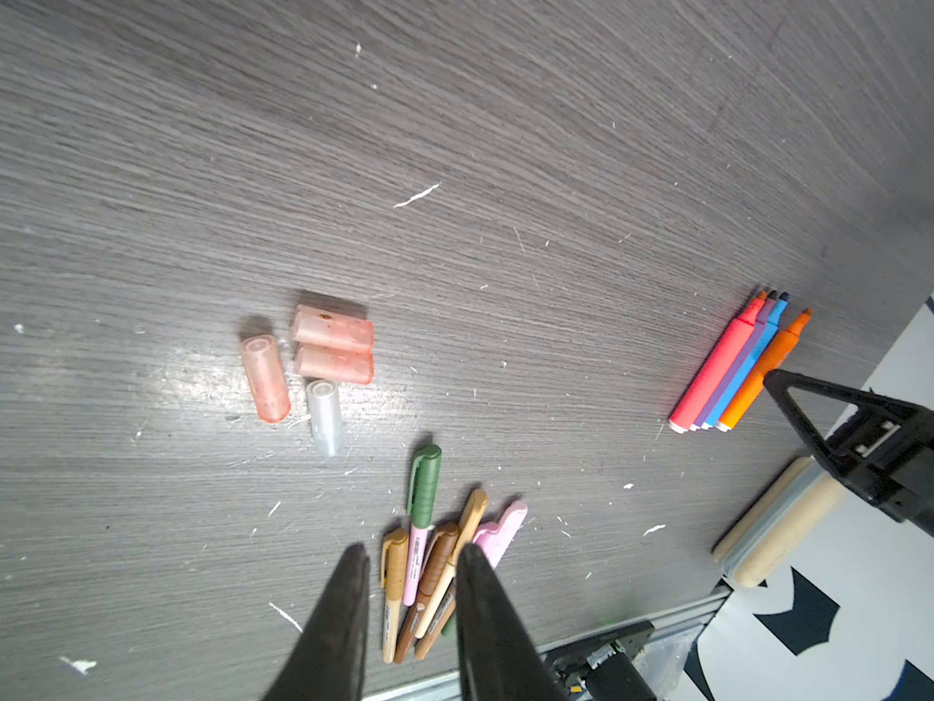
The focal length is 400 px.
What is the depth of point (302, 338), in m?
0.179
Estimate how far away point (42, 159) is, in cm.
13.1
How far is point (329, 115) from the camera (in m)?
0.158
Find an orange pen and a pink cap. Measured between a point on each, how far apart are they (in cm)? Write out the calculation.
Orange pen: at (787, 339), depth ≈ 35.3 cm
Pink cap: at (256, 349), depth ≈ 17.7 cm
Offset across the image ≈ 39.6 cm
Depth offset = 35.3 - 17.7 = 17.6 cm
Distance = √(offset across the image² + depth offset²) = √(39.6² + 17.6²) = 43.3 cm
